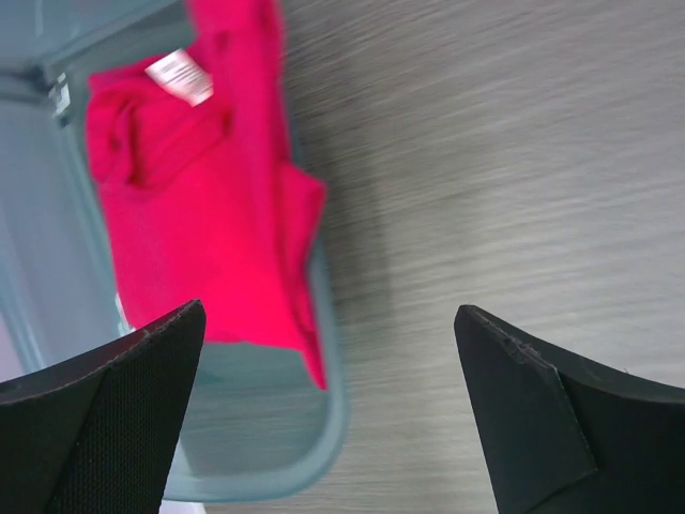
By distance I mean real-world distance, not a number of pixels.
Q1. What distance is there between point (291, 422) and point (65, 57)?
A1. 34.9 cm

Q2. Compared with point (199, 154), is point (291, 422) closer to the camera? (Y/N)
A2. N

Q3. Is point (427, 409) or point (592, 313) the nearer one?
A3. point (592, 313)

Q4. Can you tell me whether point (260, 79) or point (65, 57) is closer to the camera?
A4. point (260, 79)

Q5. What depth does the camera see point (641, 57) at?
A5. 23.2 cm

